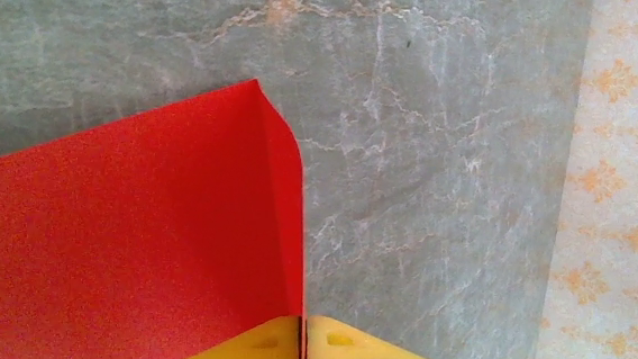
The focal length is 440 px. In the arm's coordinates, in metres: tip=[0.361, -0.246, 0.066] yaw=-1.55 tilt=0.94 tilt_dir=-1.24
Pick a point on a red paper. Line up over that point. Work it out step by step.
Red paper: at (116, 248)
Going straight down, the gripper lands at: (184, 287)
Offset right in the picture ≈ -0.017 m
Offset up in the picture ≈ 0.016 m
Picture right, in the arm's axes = (cos(yaw), sin(yaw)) = (cos(-1.55), sin(-1.55)) = (0.021, -1.000)
Picture up, in the arm's axes = (-sin(yaw), cos(yaw)) = (1.000, 0.021)
Move = offset right × picture right + offset up × picture up = -0.017 × (0.021, -1.000) + 0.016 × (1.000, 0.021) = (0.016, 0.017) m
Target = tip + move = (0.361, -0.246) + (0.016, 0.017) = (0.377, -0.229) m
Length of the move = √(0.016² + 0.017²) = 0.023 m
Lined up to begin with (within 0.02 m)? 0.023 ≥ 0.02, so no
